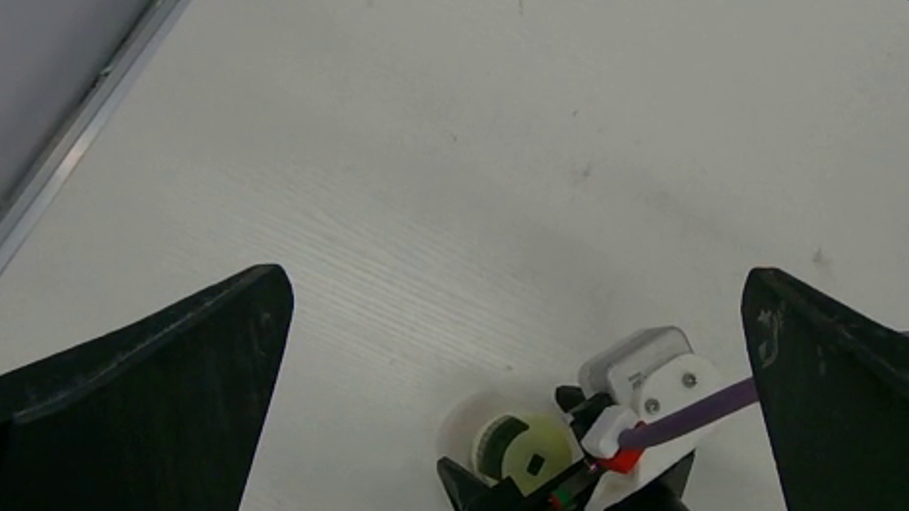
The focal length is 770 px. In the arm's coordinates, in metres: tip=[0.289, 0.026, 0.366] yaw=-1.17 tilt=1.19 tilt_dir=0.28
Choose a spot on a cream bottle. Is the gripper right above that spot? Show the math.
Cream bottle: pixel (508, 451)
Where the gripper would land: (376, 373)
Error right in the picture ~ 0.059 m
Error up in the picture ~ -0.042 m
Picture right, in the arm's axes = (cos(yaw), sin(yaw)) = (cos(-1.17), sin(-1.17)) = (0.390, -0.921)
Picture up, in the arm's axes = (-sin(yaw), cos(yaw)) = (0.921, 0.390)
Move = error right * picture right + error up * picture up = 0.059 * (0.390, -0.921) + (-0.042) * (0.921, 0.390) = (-0.016, -0.071) m
Goal = tip + move = (0.289, 0.026) + (-0.016, -0.071) = (0.273, -0.045) m
Distance to move = sqrt((-0.016)**2 + (-0.071)**2) = 0.073 m
Lined up (within 0.02 m)? 0.073 >= 0.02, so no
